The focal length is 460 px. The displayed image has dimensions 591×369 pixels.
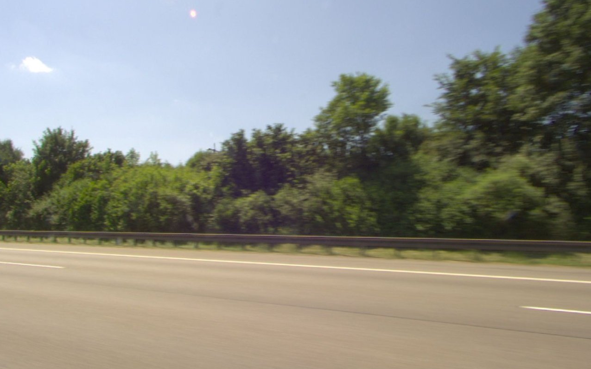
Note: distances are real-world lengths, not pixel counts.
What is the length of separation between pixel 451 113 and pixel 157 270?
1985 cm

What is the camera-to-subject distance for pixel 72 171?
37.3 metres

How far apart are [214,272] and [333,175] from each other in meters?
15.7

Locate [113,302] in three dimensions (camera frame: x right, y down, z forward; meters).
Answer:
(-3.15, 1.96, 7.57)

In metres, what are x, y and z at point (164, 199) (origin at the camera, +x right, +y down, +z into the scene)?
(-8.59, 0.94, 29.27)

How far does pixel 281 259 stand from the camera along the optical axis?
1600 centimetres

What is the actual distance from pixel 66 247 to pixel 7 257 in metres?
5.13

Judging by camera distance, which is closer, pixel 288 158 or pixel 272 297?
pixel 272 297

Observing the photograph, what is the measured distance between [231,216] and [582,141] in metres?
18.7

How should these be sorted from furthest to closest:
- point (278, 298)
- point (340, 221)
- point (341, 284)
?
point (340, 221), point (341, 284), point (278, 298)

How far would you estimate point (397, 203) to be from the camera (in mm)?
23099

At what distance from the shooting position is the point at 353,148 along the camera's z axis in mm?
26820

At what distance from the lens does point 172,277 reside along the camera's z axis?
11.0 metres

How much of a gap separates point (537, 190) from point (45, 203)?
33.9 m

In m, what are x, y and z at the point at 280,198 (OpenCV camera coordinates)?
(-0.86, 0.78, 25.15)

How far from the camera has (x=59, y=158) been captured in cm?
3861

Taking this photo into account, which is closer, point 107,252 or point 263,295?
point 263,295

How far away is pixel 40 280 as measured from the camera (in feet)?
33.2

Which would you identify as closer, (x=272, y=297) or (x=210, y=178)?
(x=272, y=297)

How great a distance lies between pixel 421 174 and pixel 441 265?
9884 mm

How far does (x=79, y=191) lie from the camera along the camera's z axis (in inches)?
1336

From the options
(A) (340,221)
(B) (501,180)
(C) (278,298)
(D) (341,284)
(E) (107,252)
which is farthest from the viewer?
(A) (340,221)

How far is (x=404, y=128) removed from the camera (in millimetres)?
27220
